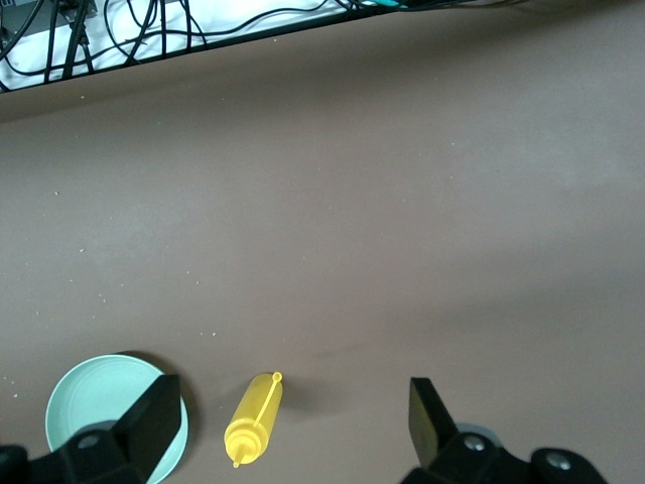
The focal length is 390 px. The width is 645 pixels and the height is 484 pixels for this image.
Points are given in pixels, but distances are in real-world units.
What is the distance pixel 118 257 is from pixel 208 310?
14.8 cm

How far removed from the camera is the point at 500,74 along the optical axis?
0.535m

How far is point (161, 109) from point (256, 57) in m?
0.151

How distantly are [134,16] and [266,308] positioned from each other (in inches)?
17.76

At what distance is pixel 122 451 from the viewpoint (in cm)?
11.0

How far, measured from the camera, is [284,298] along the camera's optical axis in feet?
1.807

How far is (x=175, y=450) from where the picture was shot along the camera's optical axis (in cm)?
54.5

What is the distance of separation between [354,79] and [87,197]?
0.411 meters

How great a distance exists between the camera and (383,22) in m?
0.535

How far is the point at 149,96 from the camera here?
1.781ft

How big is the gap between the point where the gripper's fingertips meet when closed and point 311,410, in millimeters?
432

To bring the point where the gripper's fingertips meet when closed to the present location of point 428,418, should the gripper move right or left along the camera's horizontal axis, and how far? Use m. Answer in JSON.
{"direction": "right", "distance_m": 0.043}

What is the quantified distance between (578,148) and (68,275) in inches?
29.24

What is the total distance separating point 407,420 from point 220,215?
39.5 cm

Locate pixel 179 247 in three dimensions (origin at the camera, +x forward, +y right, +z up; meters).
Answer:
(0.550, -0.205, -0.005)

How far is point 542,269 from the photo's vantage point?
1.785ft

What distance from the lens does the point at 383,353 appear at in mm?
551

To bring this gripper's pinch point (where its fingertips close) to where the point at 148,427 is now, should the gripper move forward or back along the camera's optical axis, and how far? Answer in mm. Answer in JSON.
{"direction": "back", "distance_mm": 42}

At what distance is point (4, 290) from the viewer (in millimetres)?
556

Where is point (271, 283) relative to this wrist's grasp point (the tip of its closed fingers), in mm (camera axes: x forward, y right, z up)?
(387, -64, 3)

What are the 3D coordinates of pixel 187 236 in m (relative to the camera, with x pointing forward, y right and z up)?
(0.549, -0.193, 0.010)

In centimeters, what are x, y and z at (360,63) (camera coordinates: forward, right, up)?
(53.7, 4.9, 25.0)
